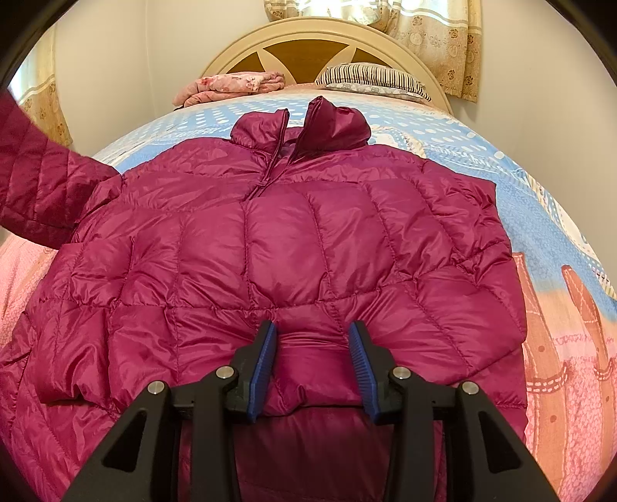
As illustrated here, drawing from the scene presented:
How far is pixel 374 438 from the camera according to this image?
0.254 ft

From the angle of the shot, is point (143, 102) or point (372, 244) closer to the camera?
point (372, 244)

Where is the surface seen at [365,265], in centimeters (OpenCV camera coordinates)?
(3.0, 0.0, 12.7)

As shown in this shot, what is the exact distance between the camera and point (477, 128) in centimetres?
113.8

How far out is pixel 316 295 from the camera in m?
0.12

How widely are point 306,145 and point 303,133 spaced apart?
0.02 m

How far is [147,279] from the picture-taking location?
131 millimetres

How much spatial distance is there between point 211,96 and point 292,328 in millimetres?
1282

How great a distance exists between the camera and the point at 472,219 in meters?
0.14

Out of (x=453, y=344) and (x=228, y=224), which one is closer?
(x=453, y=344)

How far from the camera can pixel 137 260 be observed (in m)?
0.14

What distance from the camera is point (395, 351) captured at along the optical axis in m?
0.10

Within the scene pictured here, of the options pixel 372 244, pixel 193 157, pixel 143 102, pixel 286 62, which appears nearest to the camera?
pixel 372 244

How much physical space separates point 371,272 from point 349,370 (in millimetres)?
53

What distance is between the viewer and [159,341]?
107 millimetres

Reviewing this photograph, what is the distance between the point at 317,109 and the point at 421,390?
25.8 cm

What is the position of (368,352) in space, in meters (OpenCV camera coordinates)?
(0.022, 0.033, 0.085)

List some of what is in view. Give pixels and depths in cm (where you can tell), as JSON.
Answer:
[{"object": "magenta quilted puffer jacket", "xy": [292, 247], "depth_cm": 13.8}, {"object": "striped pillow", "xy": [370, 77], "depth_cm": 91.9}, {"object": "bedspread", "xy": [481, 154], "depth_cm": 38.1}, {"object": "folded pink floral blanket", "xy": [231, 87], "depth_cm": 87.3}, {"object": "cream arched wooden headboard", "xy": [308, 33]}]
